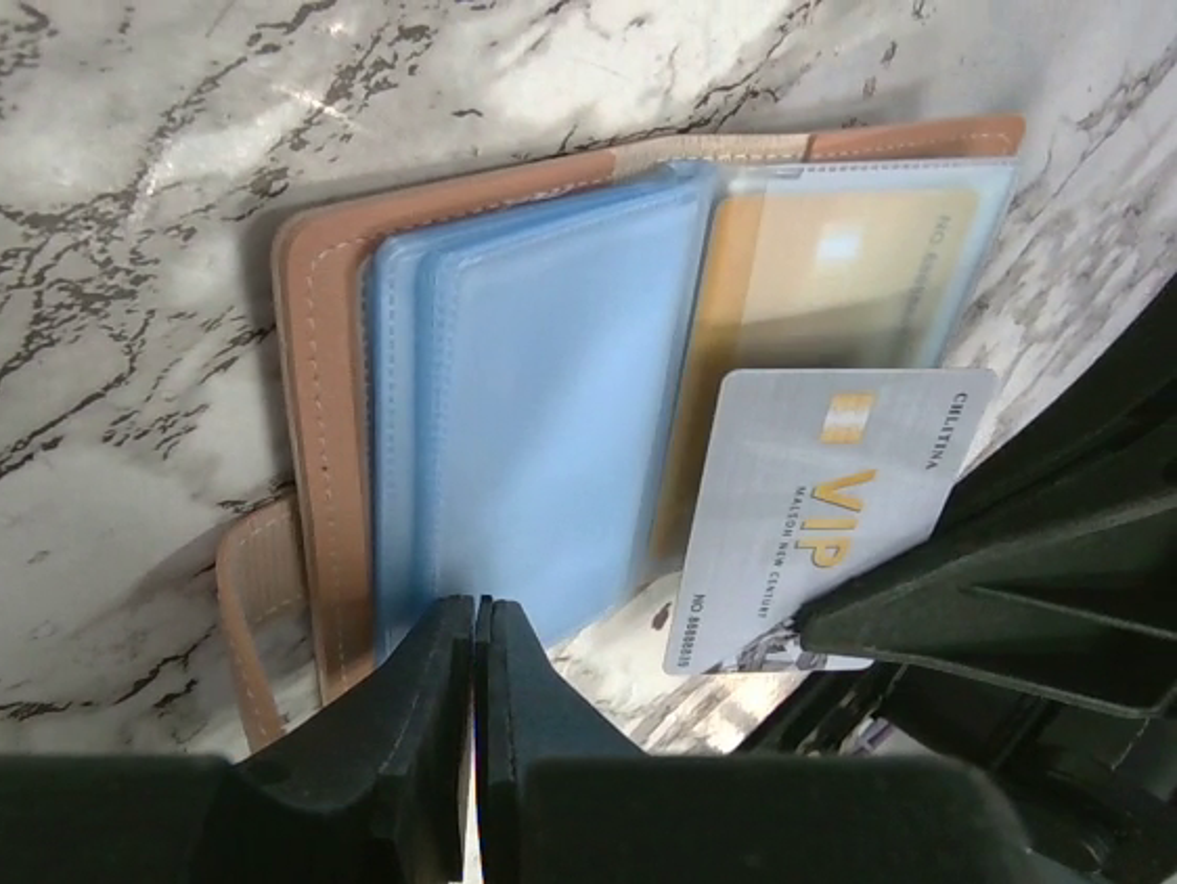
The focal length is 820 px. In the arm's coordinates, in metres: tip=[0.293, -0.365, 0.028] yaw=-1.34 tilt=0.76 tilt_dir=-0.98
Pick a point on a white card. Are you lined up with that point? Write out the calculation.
White card: pixel (834, 466)
Spot straight below the gripper: (437, 584)
Gap right in the image ≈ 0.074 m
Gap up in the image ≈ 0.013 m
Image right, in the arm's axes = (cos(yaw), sin(yaw)) = (cos(-1.34), sin(-1.34)) = (0.229, -0.973)
Image up, in the arm's axes = (-sin(yaw), cos(yaw)) = (0.973, 0.229)
Move = gap right × image right + gap up × image up = 0.074 × (0.229, -0.973) + 0.013 × (0.973, 0.229) = (0.030, -0.069) m
Goal = tip + move = (0.293, -0.365) + (0.030, -0.069) = (0.323, -0.434) m
Distance to move = √(0.030² + (-0.069)²) = 0.075 m
Lined up (within 0.02 m)? 0.075 ≥ 0.02, so no
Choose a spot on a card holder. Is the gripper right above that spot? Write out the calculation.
Card holder: pixel (551, 308)
Spot straight below the gripper: (437, 584)
Gap right in the image ≈ 0.014 m
Gap up in the image ≈ 0.055 m
Image right, in the arm's axes = (cos(yaw), sin(yaw)) = (cos(-1.34), sin(-1.34)) = (0.229, -0.973)
Image up, in the arm's axes = (-sin(yaw), cos(yaw)) = (0.973, 0.229)
Move = gap right × image right + gap up × image up = 0.014 × (0.229, -0.973) + 0.055 × (0.973, 0.229) = (0.057, -0.001) m
Goal = tip + move = (0.293, -0.365) + (0.057, -0.001) = (0.350, -0.366) m
Distance to move = √(0.057² + (-0.001)²) = 0.057 m
Lined up (within 0.02 m)? 0.057 ≥ 0.02, so no
